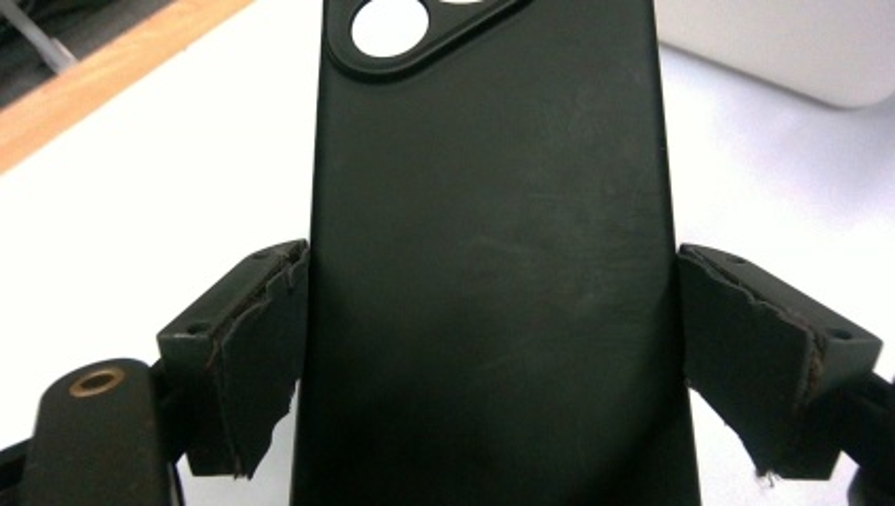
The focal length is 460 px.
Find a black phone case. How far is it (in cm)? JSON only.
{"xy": [494, 391], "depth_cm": 8.3}
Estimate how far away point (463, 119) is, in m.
0.091
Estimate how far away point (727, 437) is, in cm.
16.5
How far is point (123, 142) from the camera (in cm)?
26.8
